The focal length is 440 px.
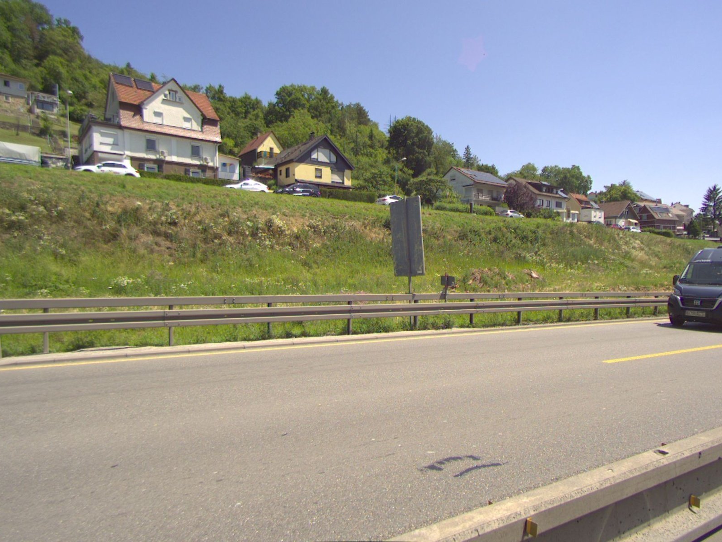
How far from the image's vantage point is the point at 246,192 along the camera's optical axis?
34.3 meters

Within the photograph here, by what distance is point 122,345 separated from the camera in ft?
26.6

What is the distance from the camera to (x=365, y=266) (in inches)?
1130

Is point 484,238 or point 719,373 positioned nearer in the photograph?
point 719,373

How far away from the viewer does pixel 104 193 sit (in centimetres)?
2506

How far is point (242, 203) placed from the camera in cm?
3103

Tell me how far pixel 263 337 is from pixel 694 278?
13.7m

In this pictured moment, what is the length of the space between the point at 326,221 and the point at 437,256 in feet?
29.1

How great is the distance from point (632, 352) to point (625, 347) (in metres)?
0.67

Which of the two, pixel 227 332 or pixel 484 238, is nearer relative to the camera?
pixel 227 332

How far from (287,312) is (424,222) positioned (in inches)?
1205

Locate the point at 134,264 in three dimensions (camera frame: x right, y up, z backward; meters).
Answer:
(-9.98, 0.28, -19.76)

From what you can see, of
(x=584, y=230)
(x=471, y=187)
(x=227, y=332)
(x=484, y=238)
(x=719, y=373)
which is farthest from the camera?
(x=471, y=187)

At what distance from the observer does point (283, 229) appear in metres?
29.5

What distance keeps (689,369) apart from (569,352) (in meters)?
1.91

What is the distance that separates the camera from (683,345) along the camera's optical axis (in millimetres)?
9429

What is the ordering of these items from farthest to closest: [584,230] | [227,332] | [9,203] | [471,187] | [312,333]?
[471,187]
[584,230]
[9,203]
[312,333]
[227,332]

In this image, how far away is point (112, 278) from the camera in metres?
17.6

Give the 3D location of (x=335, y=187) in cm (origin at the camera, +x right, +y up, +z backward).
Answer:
(-314, 975, -5437)

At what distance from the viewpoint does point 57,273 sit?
17473mm

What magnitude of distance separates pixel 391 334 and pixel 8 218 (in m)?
19.1

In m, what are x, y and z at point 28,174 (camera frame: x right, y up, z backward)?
(-17.73, 4.95, -24.02)
